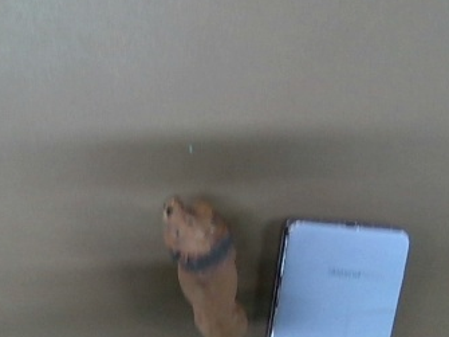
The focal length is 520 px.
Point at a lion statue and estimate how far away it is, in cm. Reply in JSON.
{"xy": [204, 279], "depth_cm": 26.7}
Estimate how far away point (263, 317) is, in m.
0.33
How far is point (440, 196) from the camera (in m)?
0.32
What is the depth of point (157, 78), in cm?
29.4
